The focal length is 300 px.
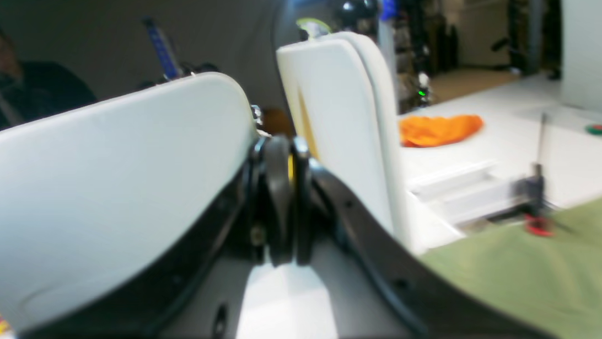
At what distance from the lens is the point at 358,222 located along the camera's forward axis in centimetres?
7.6

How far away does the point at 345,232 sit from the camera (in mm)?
73

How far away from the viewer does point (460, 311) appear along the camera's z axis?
0.170ft

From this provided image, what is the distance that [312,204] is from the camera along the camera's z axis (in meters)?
0.093
